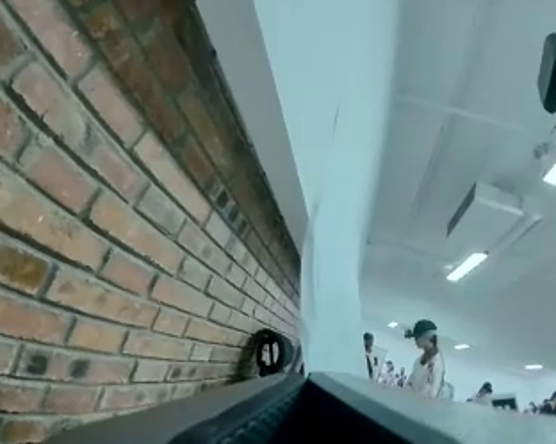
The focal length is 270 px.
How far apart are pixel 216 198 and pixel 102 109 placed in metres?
0.313

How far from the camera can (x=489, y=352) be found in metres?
4.113

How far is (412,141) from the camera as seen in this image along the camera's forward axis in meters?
2.267

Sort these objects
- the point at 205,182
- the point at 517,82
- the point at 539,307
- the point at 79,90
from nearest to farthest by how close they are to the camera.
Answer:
the point at 79,90, the point at 205,182, the point at 517,82, the point at 539,307

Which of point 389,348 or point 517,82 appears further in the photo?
point 389,348

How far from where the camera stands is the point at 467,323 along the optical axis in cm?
418.8

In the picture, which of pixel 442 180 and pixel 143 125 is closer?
pixel 143 125

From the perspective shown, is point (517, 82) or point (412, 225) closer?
point (517, 82)

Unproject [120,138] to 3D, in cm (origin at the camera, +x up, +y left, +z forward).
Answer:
(11.9, 22.2, 34.8)

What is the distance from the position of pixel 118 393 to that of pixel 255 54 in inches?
25.09

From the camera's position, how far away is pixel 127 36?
0.989 feet

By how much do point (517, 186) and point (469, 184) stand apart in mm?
481

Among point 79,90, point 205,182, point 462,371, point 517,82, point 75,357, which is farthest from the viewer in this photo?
point 462,371

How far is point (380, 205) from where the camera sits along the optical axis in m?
3.312

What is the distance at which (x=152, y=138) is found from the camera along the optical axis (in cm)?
39.8

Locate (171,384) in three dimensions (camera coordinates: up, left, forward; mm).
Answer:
(-399, 270, 587)

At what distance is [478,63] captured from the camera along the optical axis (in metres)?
1.419

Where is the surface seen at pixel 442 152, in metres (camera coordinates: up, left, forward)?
(0.665, -1.516, 2.204)

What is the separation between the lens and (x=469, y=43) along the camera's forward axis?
53.13 inches

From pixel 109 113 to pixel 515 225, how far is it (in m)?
3.085

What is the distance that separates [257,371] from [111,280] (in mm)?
1001

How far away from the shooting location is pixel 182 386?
0.628 meters

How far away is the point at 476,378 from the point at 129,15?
6587 millimetres
